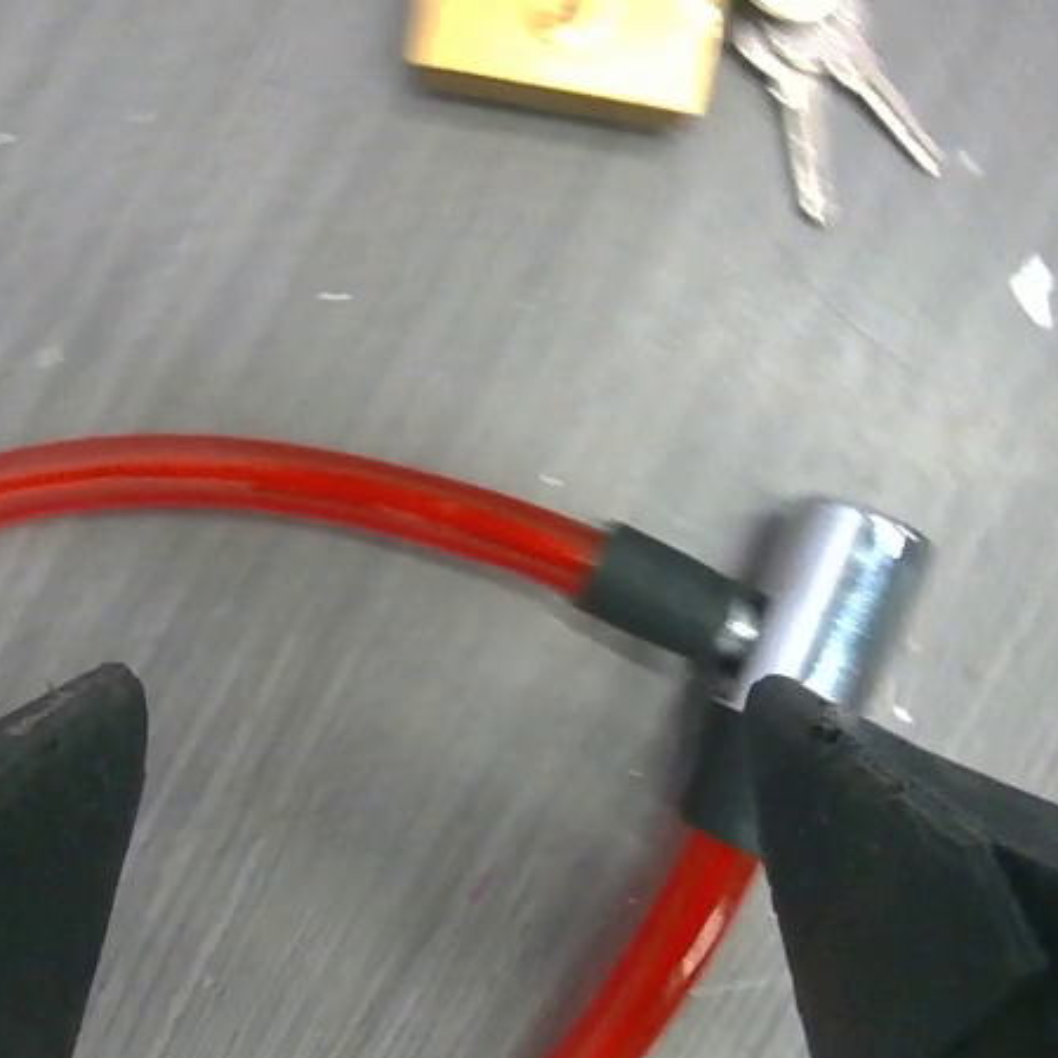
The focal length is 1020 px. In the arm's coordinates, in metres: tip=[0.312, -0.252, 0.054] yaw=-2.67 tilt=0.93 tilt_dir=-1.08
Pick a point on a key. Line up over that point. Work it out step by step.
Key: at (795, 83)
Going straight down, the gripper lands at: (450, 681)
Gap right in the picture ≈ 0.064 m
Gap up in the picture ≈ 0.111 m
Picture right, in the arm's axes = (cos(yaw), sin(yaw)) = (cos(-2.67), sin(-2.67)) = (-0.891, -0.454)
Picture up, in the arm's axes = (-sin(yaw), cos(yaw)) = (0.454, -0.891)
Move = gap right × picture right + gap up × picture up = 0.064 × (-0.891, -0.454) + 0.111 × (0.454, -0.891) = (-0.007, -0.128) m
Goal = tip + move = (0.312, -0.252) + (-0.007, -0.128) = (0.305, -0.380) m
Length of the move = √((-0.007)² + (-0.128)²) = 0.128 m
Lined up before the move (within 0.02 m)? 0.128 ≥ 0.02, so no
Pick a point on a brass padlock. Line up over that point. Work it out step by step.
Brass padlock: at (609, 60)
Going straight down, the gripper lands at: (450, 681)
Gap right in the picture ≈ 0.028 m
Gap up in the picture ≈ 0.108 m
Picture right, in the arm's axes = (cos(yaw), sin(yaw)) = (cos(-2.67), sin(-2.67)) = (-0.891, -0.454)
Picture up, in the arm's axes = (-sin(yaw), cos(yaw)) = (0.454, -0.891)
Move = gap right × picture right + gap up × picture up = 0.028 × (-0.891, -0.454) + 0.108 × (0.454, -0.891) = (0.024, -0.109) m
Goal = tip + move = (0.312, -0.252) + (0.024, -0.109) = (0.336, -0.361) m
Length of the move = √(0.024² + (-0.109)²) = 0.112 m
Lined up before the move (within 0.02 m)? 0.112 ≥ 0.02, so no
